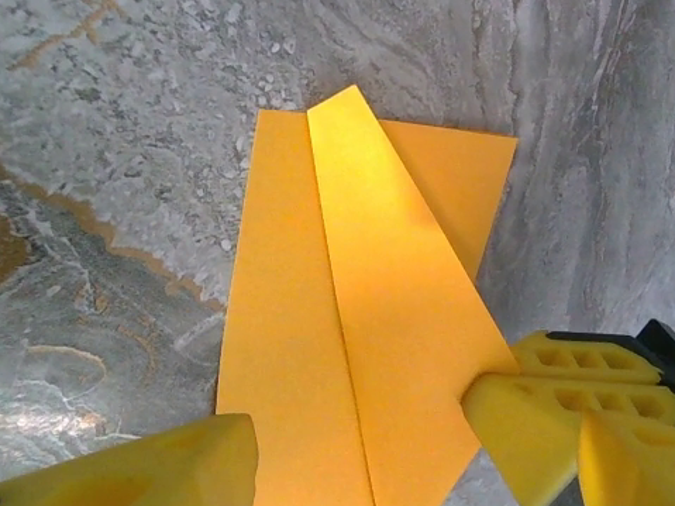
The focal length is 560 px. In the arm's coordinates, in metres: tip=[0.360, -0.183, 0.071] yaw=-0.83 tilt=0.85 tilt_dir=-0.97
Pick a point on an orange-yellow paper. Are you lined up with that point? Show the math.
Orange-yellow paper: pixel (361, 331)
Going straight down, the gripper lands at: (229, 303)
Error right in the image ≈ 0.033 m
Error up in the image ≈ -0.026 m
Image right, in the arm's axes = (cos(yaw), sin(yaw)) = (cos(-0.83), sin(-0.83)) = (0.675, -0.738)
Image up, in the arm's axes = (-sin(yaw), cos(yaw)) = (0.738, 0.675)
Move = error right * image right + error up * image up = 0.033 * (0.675, -0.738) + (-0.026) * (0.738, 0.675) = (0.003, -0.042) m
Target = tip + move = (0.360, -0.183) + (0.003, -0.042) = (0.363, -0.225) m
Distance to move = sqrt(0.003^2 + (-0.042)^2) = 0.042 m
Lined up (within 0.02 m)? 0.042 >= 0.02, so no
